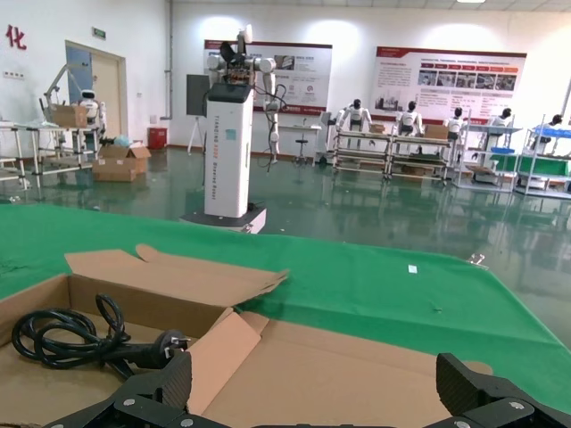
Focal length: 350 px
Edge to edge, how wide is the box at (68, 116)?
The true width of the box at (68, 116) is 0.29 m.
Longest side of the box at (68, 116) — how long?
The longest side of the box at (68, 116) is approximately 0.54 m.
